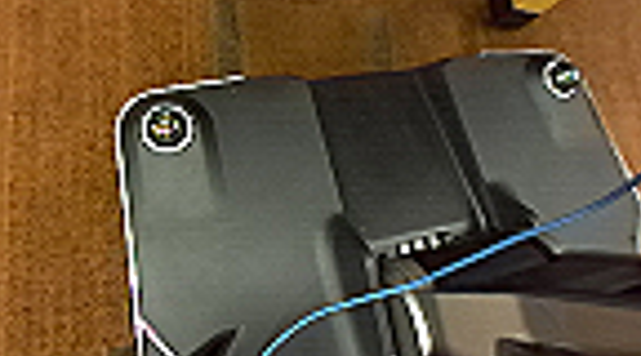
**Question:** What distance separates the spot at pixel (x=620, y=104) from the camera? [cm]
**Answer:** 101.3 centimetres.

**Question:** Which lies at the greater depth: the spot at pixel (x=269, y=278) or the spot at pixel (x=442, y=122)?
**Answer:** The spot at pixel (x=442, y=122).

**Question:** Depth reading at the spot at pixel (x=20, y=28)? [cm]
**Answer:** 67.4 centimetres.

